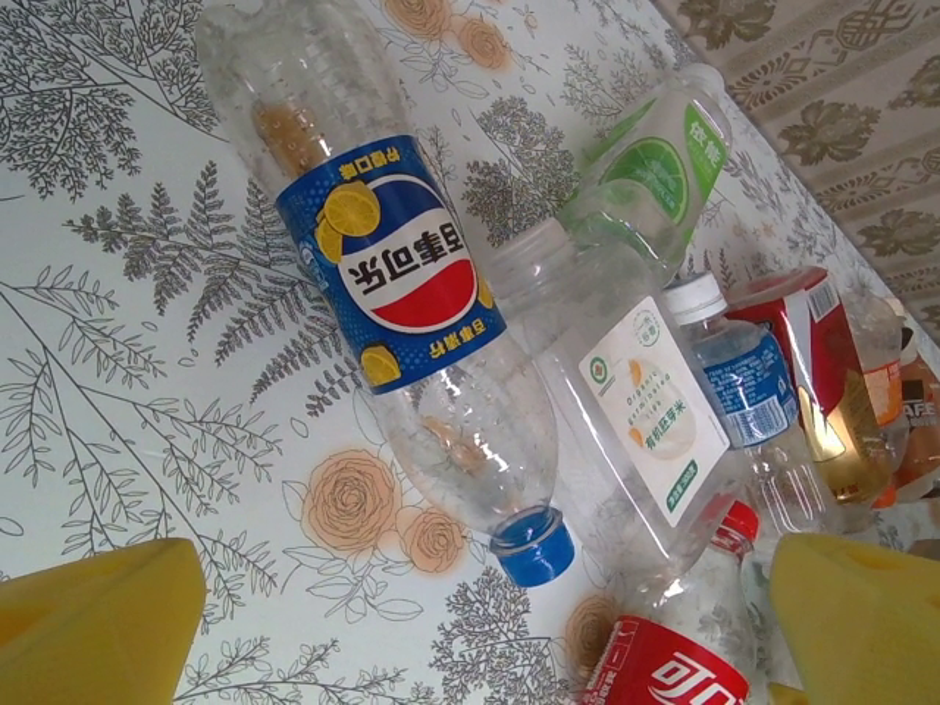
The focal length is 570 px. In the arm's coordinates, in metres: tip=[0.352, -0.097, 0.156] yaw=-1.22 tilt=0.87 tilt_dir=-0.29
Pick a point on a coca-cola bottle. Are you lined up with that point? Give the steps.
Coca-cola bottle: at (661, 669)
Spot straight below the gripper: (261, 516)
Offset right in the picture: about 0.157 m
Offset up in the picture: about -0.069 m
Picture right, in the arm's axes = (cos(yaw), sin(yaw)) = (cos(-1.22), sin(-1.22)) = (0.344, -0.939)
Picture up, in the arm's axes = (-sin(yaw), cos(yaw)) = (0.939, 0.344)
Move = offset right * picture right + offset up * picture up = 0.157 * (0.344, -0.939) + (-0.069) * (0.939, 0.344) = (-0.011, -0.171) m
New position = tip + move = (0.352, -0.097) + (-0.011, -0.171) = (0.341, -0.268) m
Length of the move = sqrt((-0.011)^2 + (-0.171)^2) = 0.171 m
Lined up (within 0.02 m)? 0.171 >= 0.02, so no
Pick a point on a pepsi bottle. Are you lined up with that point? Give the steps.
Pepsi bottle: at (389, 270)
Spot straight below the gripper: (261, 516)
Offset right in the picture: about 0.021 m
Offset up in the picture: about 0.080 m
Picture right, in the arm's axes = (cos(yaw), sin(yaw)) = (cos(-1.22), sin(-1.22)) = (0.344, -0.939)
Picture up, in the arm's axes = (-sin(yaw), cos(yaw)) = (0.939, 0.344)
Move = offset right * picture right + offset up * picture up = 0.021 * (0.344, -0.939) + 0.080 * (0.939, 0.344) = (0.082, 0.008) m
New position = tip + move = (0.352, -0.097) + (0.082, 0.008) = (0.434, -0.089) m
Length of the move = sqrt(0.082^2 + 0.008^2) = 0.082 m
Lined up (within 0.02 m)? 0.082 >= 0.02, so no
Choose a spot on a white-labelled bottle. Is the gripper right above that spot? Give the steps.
White-labelled bottle: at (646, 413)
Spot straight below the gripper: (261, 516)
Offset right in the picture: about 0.149 m
Offset up in the picture: about 0.039 m
Picture right, in the arm's axes = (cos(yaw), sin(yaw)) = (cos(-1.22), sin(-1.22)) = (0.344, -0.939)
Picture up, in the arm's axes = (-sin(yaw), cos(yaw)) = (0.939, 0.344)
Move = offset right * picture right + offset up * picture up = 0.149 * (0.344, -0.939) + 0.039 * (0.939, 0.344) = (0.088, -0.126) m
New position = tip + move = (0.352, -0.097) + (0.088, -0.126) = (0.440, -0.223) m
Length of the move = sqrt(0.088^2 + (-0.126)^2) = 0.154 m
Lined up (within 0.02 m)? 0.154 >= 0.02, so no
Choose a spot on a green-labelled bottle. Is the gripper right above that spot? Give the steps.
Green-labelled bottle: at (646, 176)
Spot straight below the gripper: (261, 516)
Offset right in the picture: about 0.151 m
Offset up in the picture: about 0.151 m
Picture right, in the arm's axes = (cos(yaw), sin(yaw)) = (cos(-1.22), sin(-1.22)) = (0.344, -0.939)
Picture up, in the arm's axes = (-sin(yaw), cos(yaw)) = (0.939, 0.344)
Move = offset right * picture right + offset up * picture up = 0.151 * (0.344, -0.939) + 0.151 * (0.939, 0.344) = (0.194, -0.090) m
New position = tip + move = (0.352, -0.097) + (0.194, -0.090) = (0.546, -0.187) m
Length of the move = sqrt(0.194^2 + (-0.090)^2) = 0.214 m
Lined up (within 0.02 m)? 0.214 >= 0.02, so no
